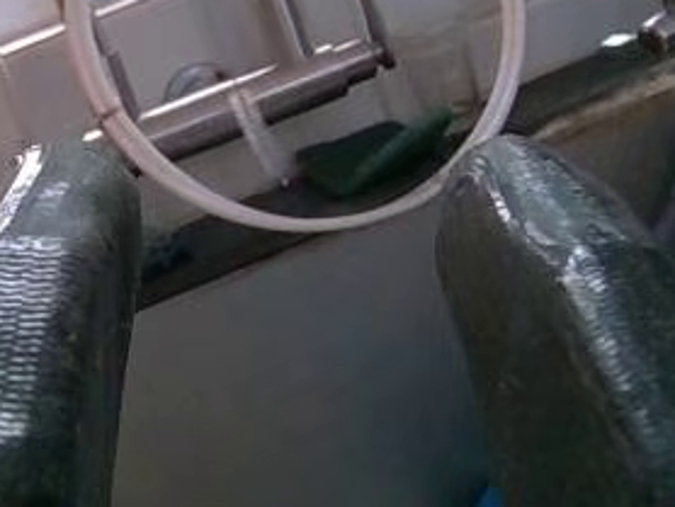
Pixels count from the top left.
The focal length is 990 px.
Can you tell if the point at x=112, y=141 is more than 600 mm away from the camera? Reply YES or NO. NO
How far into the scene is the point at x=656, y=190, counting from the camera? 540 mm
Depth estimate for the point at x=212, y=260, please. 485 mm
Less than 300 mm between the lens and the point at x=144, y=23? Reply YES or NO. NO
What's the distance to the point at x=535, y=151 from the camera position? 95 mm
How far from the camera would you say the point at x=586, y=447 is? 70 mm
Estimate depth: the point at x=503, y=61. 524 mm
